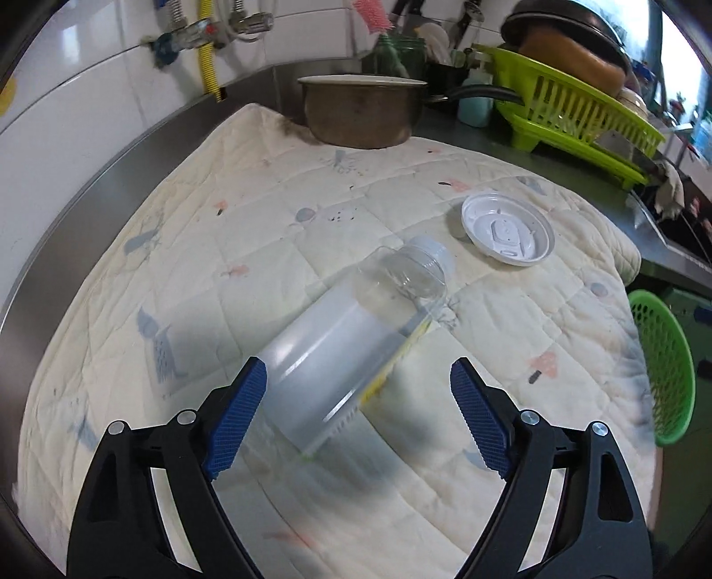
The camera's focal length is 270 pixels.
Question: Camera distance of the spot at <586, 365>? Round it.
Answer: about 15 centimeters

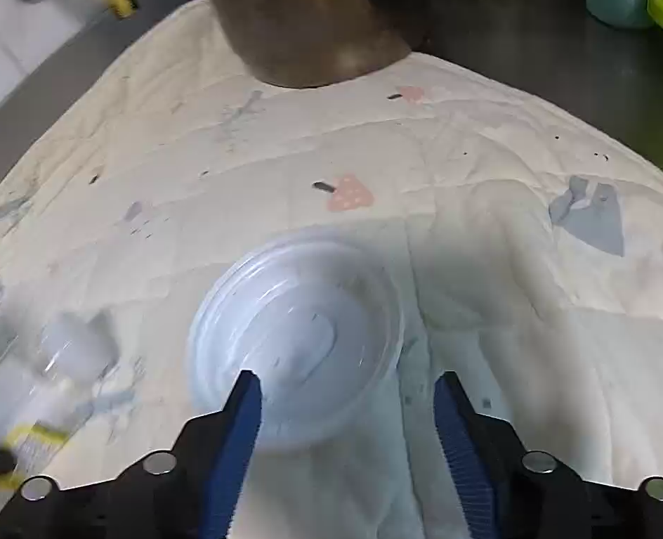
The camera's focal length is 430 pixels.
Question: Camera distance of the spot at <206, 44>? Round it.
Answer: about 40 centimeters

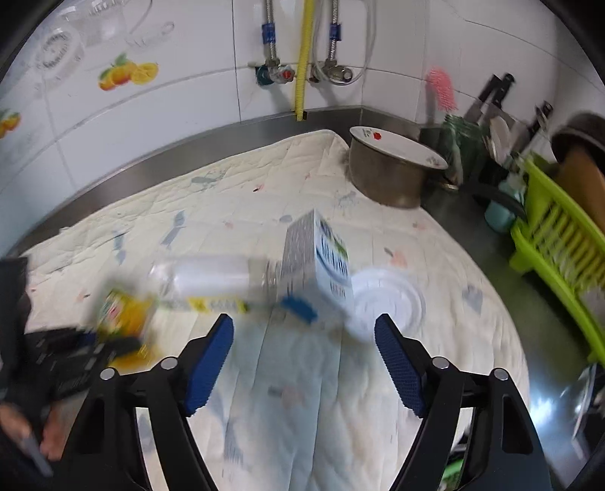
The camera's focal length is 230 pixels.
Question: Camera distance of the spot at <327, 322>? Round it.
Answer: about 20 centimeters

